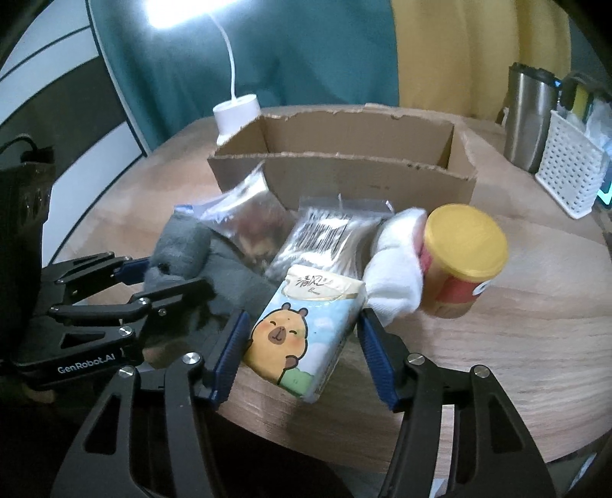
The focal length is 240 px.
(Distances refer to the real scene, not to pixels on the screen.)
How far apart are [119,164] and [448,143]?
28.88 inches

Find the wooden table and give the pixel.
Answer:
(516, 333)

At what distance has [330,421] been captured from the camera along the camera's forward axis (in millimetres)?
117

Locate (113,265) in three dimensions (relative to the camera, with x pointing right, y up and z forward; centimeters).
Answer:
(-14.6, -1.2, 13.7)

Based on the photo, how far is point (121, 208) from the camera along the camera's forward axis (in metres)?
0.356

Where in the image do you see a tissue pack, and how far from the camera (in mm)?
[306, 333], 101 mm

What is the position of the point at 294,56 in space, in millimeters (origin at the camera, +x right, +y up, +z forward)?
(-20, 432, 396)

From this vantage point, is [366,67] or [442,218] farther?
[366,67]

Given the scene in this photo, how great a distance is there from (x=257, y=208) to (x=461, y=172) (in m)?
0.186

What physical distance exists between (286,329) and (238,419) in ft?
0.289

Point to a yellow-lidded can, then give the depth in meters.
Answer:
(459,263), 0.105 meters

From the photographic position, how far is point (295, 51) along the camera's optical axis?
0.383 meters

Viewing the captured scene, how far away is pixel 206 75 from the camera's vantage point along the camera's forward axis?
18.84 inches

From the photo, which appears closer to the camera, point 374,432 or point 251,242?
point 374,432

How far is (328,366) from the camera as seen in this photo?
0.095m

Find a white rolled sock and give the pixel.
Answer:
[393,268]

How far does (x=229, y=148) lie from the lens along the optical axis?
0.828ft

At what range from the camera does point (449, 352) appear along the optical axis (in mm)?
126

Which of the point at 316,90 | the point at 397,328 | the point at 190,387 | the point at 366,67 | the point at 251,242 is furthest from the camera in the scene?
the point at 316,90

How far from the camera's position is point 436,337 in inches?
5.34

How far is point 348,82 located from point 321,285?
504 millimetres
